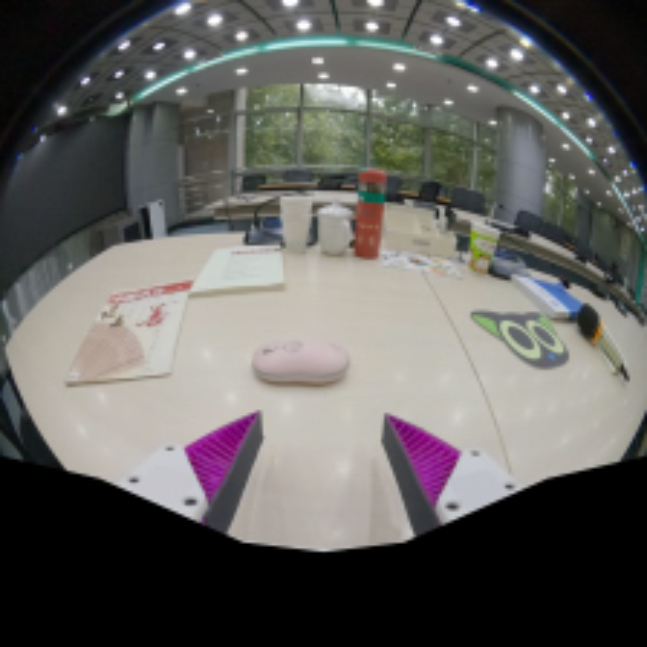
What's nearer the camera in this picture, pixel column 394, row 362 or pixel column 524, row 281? pixel column 394, row 362
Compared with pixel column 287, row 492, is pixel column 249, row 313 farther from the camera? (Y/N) Y
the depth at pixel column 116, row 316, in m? 0.354 m
